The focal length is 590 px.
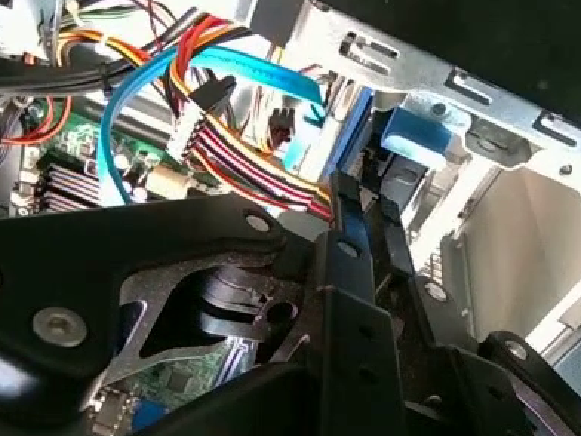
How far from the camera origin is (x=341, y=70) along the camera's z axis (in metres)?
0.133

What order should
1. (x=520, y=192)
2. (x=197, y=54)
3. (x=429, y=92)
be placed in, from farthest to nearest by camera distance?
1. (x=520, y=192)
2. (x=197, y=54)
3. (x=429, y=92)

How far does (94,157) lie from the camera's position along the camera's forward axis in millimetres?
341

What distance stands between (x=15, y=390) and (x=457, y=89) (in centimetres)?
10.5

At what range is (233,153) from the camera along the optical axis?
6.44 inches

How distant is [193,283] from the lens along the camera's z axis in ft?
0.351

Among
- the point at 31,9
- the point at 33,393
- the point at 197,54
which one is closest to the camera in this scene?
the point at 33,393

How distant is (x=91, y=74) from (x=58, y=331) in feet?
0.716

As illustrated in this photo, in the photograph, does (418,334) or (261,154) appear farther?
(261,154)

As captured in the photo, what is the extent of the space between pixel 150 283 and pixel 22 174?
278 mm

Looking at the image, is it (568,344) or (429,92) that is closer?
(429,92)

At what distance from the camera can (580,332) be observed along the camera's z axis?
0.157 m

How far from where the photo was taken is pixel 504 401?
8.9cm

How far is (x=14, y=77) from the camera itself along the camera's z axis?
24.6 centimetres

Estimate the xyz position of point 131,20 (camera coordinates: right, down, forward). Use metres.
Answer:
(-0.076, -0.095, 0.292)

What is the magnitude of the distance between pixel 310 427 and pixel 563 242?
7.03 inches

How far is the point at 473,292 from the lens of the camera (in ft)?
0.938

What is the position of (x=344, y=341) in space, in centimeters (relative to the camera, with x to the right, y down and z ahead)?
(0.8, 1.9, 8.7)

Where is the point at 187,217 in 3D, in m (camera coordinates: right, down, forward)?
(-0.018, 0.000, 0.104)

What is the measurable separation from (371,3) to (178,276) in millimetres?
66

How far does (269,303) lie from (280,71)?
0.359ft

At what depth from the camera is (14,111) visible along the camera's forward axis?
1.062 ft
